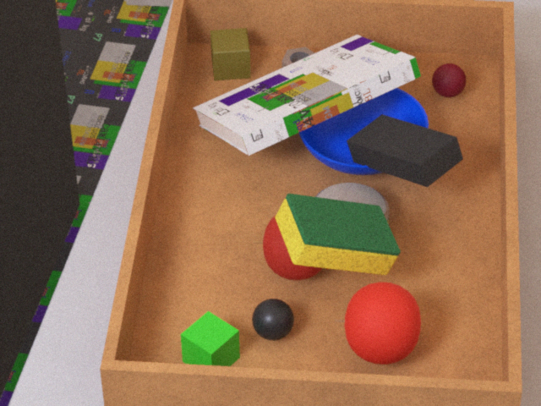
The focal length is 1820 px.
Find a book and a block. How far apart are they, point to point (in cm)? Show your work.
Book: pixel (306, 93), depth ≈ 200.6 cm
Block: pixel (230, 54), depth ≈ 212.4 cm
Difference across the image ≈ 10.1 cm
Depth difference = 212.4 − 200.6 = 11.8 cm
Total distance = √(difference across the image² + depth difference²) = √(10.1² + 11.8²) = 15.5 cm
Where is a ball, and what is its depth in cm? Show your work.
Pixel: (449, 80)
Edge pixels: (432, 80), (466, 80)
Apparent size = 466 − 432 = 34 px
Physical size ≈ 3.9 cm
Distance = focal length × physical size / apparent size = 1820 × 3.9 / 34 = 208.8 cm
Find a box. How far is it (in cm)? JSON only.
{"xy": [405, 150], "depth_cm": 192.6}
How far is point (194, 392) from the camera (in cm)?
174.4
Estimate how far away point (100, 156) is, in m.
3.30
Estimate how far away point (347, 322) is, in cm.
179.5
